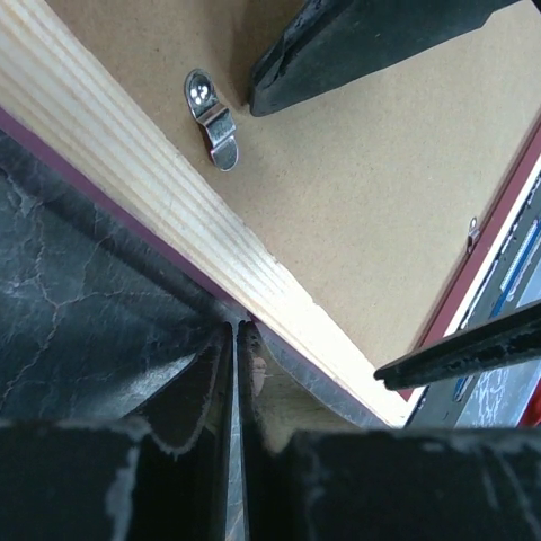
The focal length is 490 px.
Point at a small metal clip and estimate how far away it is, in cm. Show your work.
Location: (210, 113)
Edge pixels: (193, 71), (233, 165)
Size in the image = sqrt((233 - 193)^2 + (165 - 71)^2) = 102 px
Real size: about 2.4 cm
Depth = focal length * real size / size in the image = 490 * 2.4 / 102 = 11.5 cm
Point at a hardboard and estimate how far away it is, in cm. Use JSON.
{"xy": [360, 185], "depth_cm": 16.4}
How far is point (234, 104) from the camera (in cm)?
11.3
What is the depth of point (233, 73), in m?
0.11
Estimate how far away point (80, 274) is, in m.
0.11
